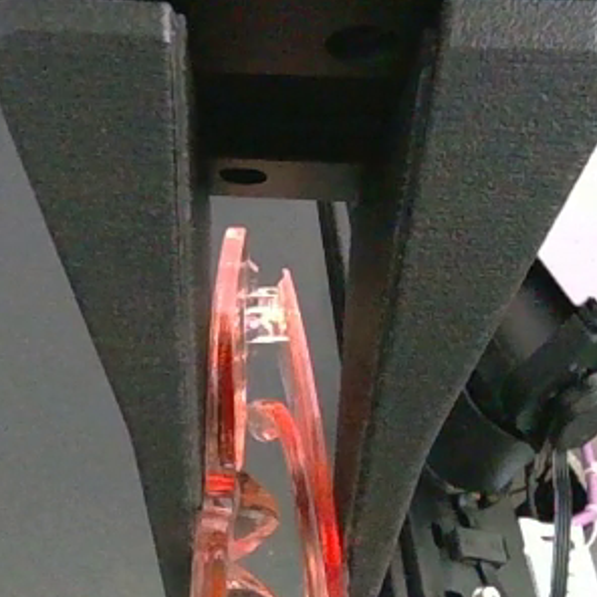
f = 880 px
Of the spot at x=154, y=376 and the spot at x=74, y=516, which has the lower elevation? The spot at x=74, y=516
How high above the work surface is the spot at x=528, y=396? Approximately 10.7 cm
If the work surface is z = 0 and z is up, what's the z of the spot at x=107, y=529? Approximately 0.0 cm
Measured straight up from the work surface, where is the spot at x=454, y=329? Approximately 28.0 cm
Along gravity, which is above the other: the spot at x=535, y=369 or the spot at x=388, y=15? The spot at x=388, y=15
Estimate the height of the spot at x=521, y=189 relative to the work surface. Approximately 29.6 cm
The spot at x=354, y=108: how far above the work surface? Approximately 28.3 cm
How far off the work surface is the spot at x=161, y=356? Approximately 26.5 cm
